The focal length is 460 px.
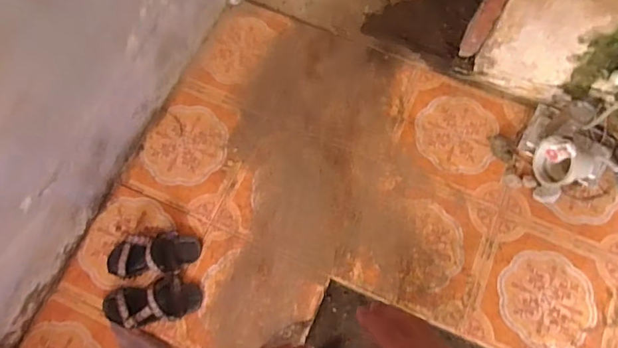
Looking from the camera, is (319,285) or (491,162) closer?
(319,285)

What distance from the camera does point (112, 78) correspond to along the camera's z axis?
1.22 m

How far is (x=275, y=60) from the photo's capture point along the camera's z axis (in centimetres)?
165.6

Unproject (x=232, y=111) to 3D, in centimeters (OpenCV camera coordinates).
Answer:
(-25.7, -21.2, 157.0)

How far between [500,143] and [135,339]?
48.96 inches

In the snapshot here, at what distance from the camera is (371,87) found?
1.60 metres

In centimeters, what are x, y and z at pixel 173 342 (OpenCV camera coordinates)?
(-37.9, 47.0, 129.7)

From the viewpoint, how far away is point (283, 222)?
1.44 m

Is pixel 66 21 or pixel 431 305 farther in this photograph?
pixel 431 305

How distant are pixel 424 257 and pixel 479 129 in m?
0.48

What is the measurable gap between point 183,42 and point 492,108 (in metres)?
1.06

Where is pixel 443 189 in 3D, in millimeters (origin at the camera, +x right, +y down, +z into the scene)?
(428, 50, 1479)

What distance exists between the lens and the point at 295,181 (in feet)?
4.88

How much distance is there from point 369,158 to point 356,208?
17.5cm

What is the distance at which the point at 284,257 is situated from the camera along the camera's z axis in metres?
1.41

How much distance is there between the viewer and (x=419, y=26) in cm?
175.3

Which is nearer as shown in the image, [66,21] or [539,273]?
[66,21]

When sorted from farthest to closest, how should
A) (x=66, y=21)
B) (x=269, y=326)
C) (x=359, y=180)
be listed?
(x=359, y=180) > (x=269, y=326) > (x=66, y=21)

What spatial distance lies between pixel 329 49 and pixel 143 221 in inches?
34.13

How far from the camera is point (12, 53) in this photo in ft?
2.96

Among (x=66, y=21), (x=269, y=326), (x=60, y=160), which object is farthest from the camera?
(x=269, y=326)

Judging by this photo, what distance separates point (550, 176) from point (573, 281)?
1.065ft

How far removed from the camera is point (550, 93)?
151.5 cm
